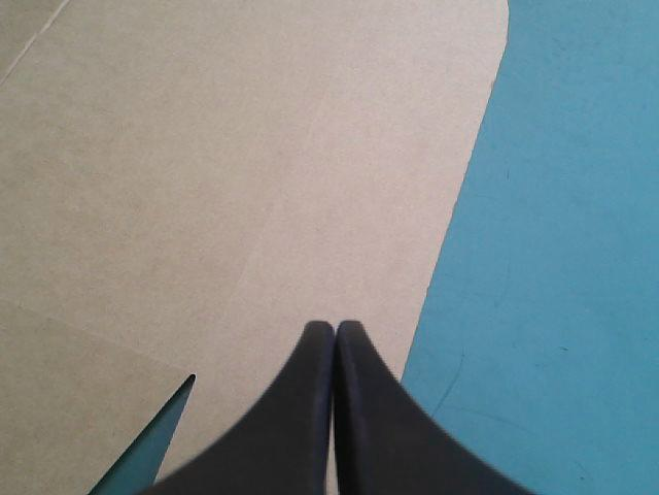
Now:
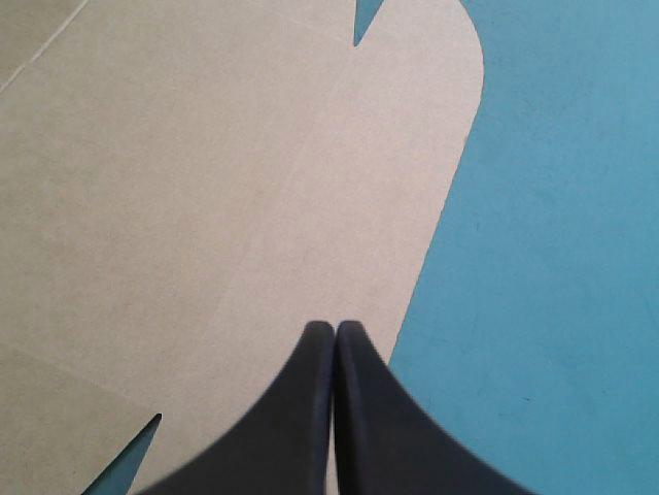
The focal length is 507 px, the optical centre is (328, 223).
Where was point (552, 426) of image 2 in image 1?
[592, 375]
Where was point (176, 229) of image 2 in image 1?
[198, 193]
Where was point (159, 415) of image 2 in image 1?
[192, 375]
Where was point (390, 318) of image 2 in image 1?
[419, 272]
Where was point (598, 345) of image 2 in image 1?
[639, 292]
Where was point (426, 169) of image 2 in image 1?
[451, 119]
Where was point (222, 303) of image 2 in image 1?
[248, 265]
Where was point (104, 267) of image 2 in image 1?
[129, 234]
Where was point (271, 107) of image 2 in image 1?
[286, 64]
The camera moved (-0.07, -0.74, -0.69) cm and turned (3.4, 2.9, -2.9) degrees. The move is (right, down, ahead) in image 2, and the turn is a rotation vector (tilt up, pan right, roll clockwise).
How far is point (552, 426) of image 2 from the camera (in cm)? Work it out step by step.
Match in image 1: (592, 375)
Lens distortion: small
With the camera's turn undone = (592, 375) rotated by (-3.4, -2.9, 2.9) degrees = (556, 417)
Shift in y = 417 - 426 = -9 px, too small to triangulate
Estimated depth ≈ 28.2 cm
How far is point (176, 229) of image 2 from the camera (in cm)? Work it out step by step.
Match in image 1: (198, 193)
Lens distortion: small
With the camera's turn undone = (198, 193) rotated by (-3.4, -2.9, 2.9) degrees = (172, 216)
Shift in y = 216 - 229 = -13 px
Pixels from centre = 216 - 223 = -7 px
Depth = (focal length × move down - pixels from centre × move ahead) / shift = (507 × (-0.74) - (-7) × (-0.69)) / (-13) = (-375.18 - 4.83) / (-13) = -380.01 / (-13) = 29.2 cm
